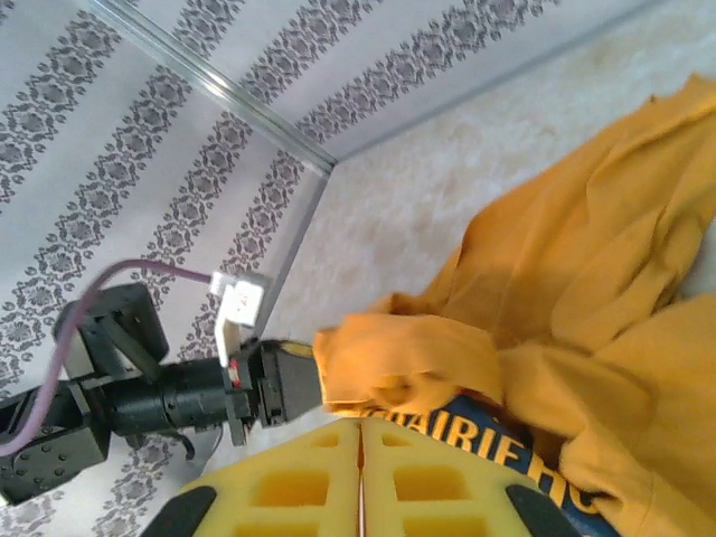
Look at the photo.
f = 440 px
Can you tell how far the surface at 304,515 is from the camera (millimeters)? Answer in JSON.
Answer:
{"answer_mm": 58}
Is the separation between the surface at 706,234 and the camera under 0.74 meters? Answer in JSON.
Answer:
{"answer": true}
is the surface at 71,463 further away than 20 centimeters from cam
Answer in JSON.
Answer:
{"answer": true}
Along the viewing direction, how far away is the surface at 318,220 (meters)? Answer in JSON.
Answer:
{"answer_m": 0.851}
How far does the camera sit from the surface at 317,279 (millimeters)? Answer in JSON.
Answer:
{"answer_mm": 735}
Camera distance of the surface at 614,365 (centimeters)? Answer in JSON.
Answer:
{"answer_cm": 26.6}
